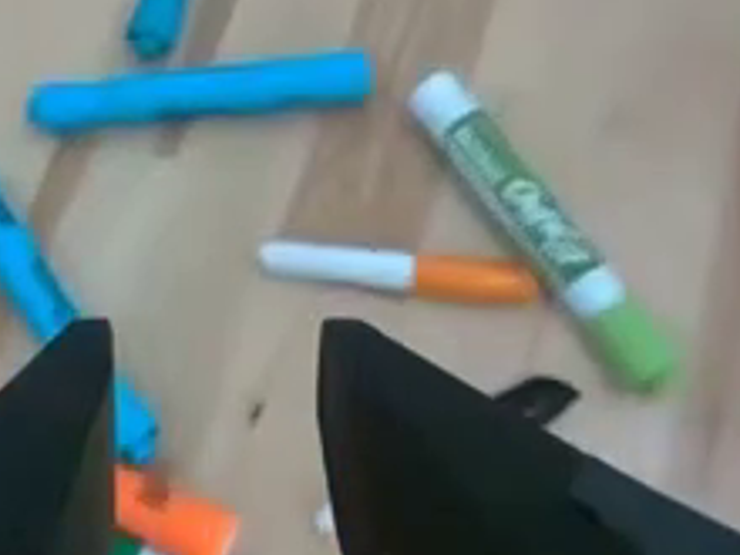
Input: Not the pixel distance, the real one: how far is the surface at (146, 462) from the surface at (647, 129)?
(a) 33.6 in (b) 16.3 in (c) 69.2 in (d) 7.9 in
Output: d
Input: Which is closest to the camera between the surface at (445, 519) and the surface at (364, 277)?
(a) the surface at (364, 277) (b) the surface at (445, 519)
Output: b
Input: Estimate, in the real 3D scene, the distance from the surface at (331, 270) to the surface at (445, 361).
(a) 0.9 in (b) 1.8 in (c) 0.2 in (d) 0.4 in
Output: b
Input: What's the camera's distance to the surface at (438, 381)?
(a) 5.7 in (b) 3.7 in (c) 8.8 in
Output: b
